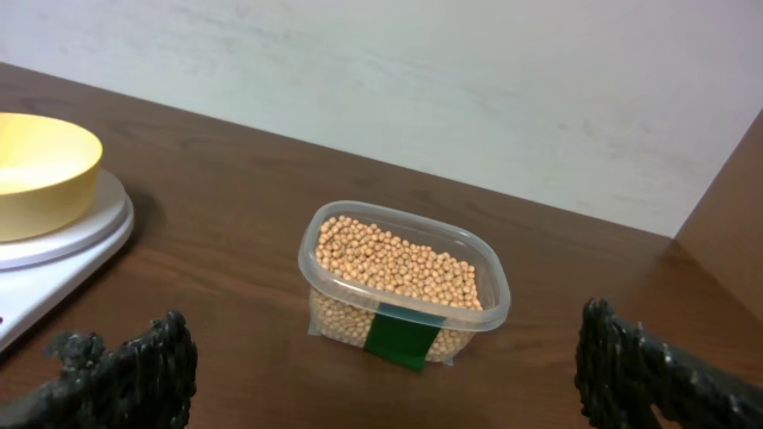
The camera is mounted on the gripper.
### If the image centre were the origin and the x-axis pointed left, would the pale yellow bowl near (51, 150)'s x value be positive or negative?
Positive

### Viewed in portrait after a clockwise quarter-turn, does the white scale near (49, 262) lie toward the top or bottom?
Top

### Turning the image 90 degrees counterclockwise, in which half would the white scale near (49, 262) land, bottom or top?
Bottom

